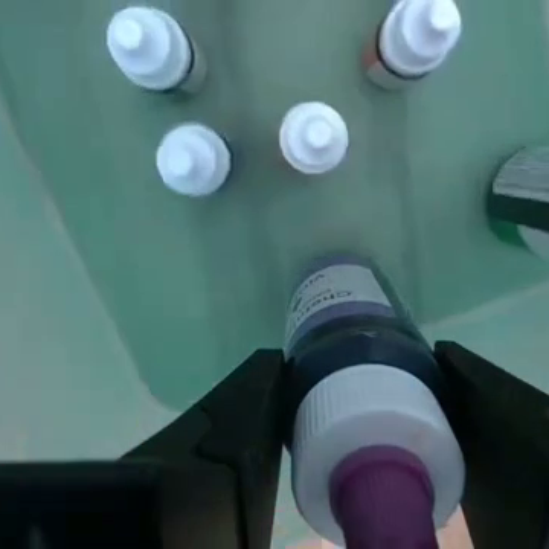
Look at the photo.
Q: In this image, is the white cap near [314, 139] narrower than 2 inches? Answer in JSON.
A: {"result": true}
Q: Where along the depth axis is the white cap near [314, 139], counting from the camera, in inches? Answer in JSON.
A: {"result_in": 5.2}
